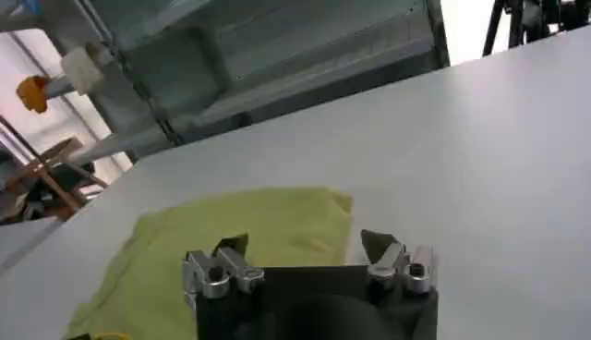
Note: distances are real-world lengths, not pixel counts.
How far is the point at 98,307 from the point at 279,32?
1208 millimetres

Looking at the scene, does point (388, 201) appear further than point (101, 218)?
No

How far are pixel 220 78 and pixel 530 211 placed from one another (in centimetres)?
141.7

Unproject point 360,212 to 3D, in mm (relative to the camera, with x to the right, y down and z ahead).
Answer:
(55, 33, 275)

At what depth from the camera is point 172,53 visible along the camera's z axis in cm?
120.2

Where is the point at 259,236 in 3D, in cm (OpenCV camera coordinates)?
(-3.8, 5.8, 29.7)

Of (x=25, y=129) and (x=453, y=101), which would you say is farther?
(x=25, y=129)

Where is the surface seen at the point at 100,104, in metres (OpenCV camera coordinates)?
(-1.200, -0.428, 1.829)

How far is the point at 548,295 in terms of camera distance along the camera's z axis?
162 millimetres

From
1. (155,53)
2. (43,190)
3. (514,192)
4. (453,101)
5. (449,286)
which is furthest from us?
(43,190)

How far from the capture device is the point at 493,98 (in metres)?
0.333

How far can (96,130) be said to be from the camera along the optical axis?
8.080 feet

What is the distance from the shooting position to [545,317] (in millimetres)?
154

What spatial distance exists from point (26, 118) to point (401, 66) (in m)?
3.056

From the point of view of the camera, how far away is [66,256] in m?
0.480

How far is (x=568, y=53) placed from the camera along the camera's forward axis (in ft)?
1.126

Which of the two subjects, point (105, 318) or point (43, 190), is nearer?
point (105, 318)

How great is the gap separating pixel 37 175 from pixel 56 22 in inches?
50.78

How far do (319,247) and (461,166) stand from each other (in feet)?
0.470

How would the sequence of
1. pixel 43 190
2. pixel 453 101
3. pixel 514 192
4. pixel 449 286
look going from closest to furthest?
pixel 449 286 → pixel 514 192 → pixel 453 101 → pixel 43 190

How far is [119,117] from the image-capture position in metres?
1.845

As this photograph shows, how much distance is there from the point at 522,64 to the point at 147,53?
1.141 metres

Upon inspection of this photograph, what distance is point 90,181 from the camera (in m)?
2.454
